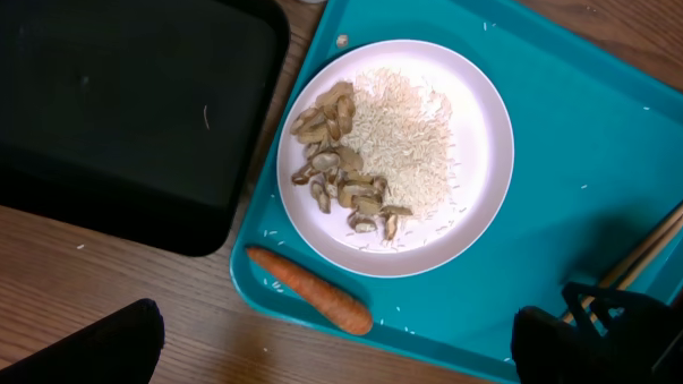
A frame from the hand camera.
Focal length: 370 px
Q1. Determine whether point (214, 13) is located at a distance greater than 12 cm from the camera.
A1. yes

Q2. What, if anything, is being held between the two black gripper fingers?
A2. Nothing

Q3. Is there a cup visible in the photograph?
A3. No, there is no cup visible.

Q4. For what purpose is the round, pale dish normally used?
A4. Holding or serving food

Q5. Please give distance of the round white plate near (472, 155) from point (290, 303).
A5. 20.2 cm

